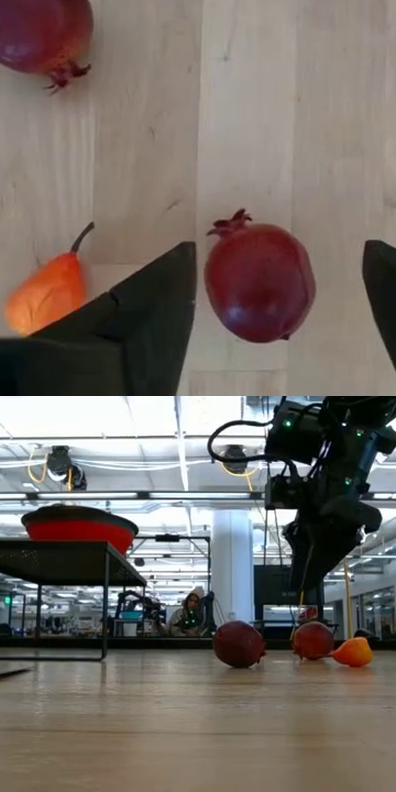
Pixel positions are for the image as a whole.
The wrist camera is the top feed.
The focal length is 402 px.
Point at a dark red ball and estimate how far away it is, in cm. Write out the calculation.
Position in the image: (260, 281)
Edges: (208, 256), (311, 309)
Size in the image = sqrt((311 - 208)^2 + (309 - 256)^2) = 116 px
Physical size: about 4.7 cm
Distance from the camera = focal length * physical size / size in the image = 402 * 4.7 / 116 = 16.3 cm
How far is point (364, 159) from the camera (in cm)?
20.3
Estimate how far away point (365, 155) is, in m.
0.203
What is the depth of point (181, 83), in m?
0.192
